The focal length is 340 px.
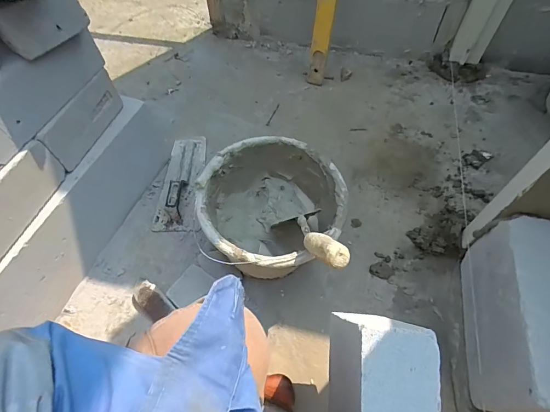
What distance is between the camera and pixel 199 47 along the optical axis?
3.786 feet

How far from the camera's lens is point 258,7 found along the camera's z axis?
3.478 feet

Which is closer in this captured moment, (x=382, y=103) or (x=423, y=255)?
(x=423, y=255)

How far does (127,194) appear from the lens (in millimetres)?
801

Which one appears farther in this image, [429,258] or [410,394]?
[429,258]

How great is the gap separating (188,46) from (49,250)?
843 mm

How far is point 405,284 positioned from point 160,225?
577mm

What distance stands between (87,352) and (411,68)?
1166 mm

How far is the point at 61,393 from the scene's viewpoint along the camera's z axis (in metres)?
0.179

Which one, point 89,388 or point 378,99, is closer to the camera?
point 89,388

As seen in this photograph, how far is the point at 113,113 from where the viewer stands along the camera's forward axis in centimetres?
71.1

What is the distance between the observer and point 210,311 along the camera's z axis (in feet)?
0.725

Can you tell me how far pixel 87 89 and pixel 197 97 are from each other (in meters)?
0.427

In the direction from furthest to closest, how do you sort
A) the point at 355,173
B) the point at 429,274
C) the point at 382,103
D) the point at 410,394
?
the point at 382,103
the point at 355,173
the point at 429,274
the point at 410,394

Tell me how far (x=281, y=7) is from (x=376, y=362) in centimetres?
106.9

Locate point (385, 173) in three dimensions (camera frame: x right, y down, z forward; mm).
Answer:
(291, -85, 879)

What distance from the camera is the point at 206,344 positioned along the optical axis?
0.216 m

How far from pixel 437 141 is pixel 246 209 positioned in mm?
578

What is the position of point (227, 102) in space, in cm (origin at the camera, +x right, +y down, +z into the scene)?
(-14.4, -31.1, 100.9)

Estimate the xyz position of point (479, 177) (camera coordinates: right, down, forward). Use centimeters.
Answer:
(52.3, -7.2, 85.7)

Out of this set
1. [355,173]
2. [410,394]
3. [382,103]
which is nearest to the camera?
[410,394]

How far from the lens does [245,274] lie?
0.731m

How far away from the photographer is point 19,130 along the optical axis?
1.744 feet
